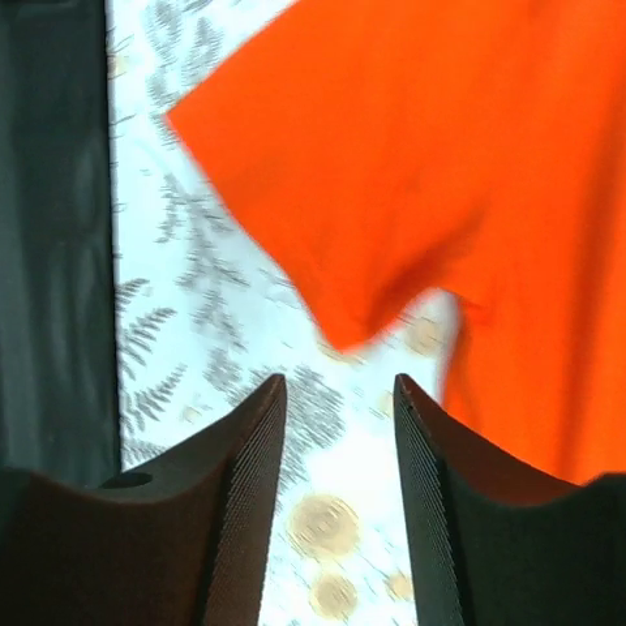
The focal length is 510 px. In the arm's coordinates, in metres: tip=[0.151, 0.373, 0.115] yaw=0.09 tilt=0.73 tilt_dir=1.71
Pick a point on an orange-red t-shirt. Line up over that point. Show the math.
Orange-red t-shirt: at (541, 159)
Where the gripper would land: (351, 329)
Gap right in the picture ~ 0.085 m
Gap up in the picture ~ 0.078 m
Picture right, in the arm's axes = (cos(yaw), sin(yaw)) = (cos(0.09), sin(0.09)) = (0.996, 0.090)
Picture up, in the arm's axes = (-sin(yaw), cos(yaw)) = (-0.090, 0.996)
Move = gap right * picture right + gap up * picture up = 0.085 * (0.996, 0.090) + 0.078 * (-0.090, 0.996) = (0.078, 0.085) m
Goal = tip + move = (0.151, 0.373) + (0.078, 0.085) = (0.229, 0.458) m
Distance to move = sqrt(0.078**2 + 0.085**2) = 0.115 m
Lined up to begin with (within 0.02 m)? 0.115 >= 0.02, so no
